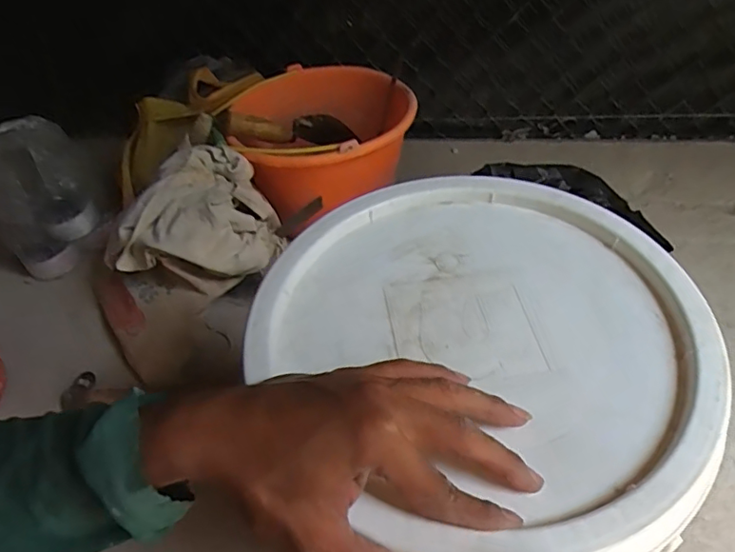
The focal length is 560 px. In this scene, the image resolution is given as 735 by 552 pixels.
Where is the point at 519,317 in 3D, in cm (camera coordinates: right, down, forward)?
(10.5, 2.9, 38.6)

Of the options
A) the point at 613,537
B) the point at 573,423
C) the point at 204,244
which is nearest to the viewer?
the point at 613,537

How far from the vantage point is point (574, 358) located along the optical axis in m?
0.362

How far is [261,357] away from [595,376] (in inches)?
8.48

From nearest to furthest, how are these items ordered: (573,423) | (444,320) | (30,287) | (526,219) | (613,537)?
(613,537) → (573,423) → (444,320) → (526,219) → (30,287)

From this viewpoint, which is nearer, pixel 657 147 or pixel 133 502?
pixel 133 502

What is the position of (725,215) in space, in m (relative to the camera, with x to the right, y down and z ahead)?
(0.624, -0.105, 0.966)

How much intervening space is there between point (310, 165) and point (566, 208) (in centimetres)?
43.9

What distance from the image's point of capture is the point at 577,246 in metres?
0.423

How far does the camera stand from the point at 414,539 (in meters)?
0.277

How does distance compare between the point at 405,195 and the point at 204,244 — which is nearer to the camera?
the point at 405,195

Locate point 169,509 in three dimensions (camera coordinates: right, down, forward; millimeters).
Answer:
(-107, 127, 305)

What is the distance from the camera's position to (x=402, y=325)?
15.24 inches

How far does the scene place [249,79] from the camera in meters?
0.948

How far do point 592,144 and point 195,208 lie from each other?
85.4cm

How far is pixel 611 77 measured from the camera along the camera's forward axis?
1141 millimetres

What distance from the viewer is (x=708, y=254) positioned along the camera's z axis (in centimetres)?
89.3

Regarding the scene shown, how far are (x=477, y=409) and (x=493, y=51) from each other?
98.1cm

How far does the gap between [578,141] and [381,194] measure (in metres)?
0.892

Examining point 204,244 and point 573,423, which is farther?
point 204,244

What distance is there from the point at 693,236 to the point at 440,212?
67.0 centimetres

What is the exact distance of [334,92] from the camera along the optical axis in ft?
3.225

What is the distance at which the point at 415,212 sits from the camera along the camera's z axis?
0.457 meters
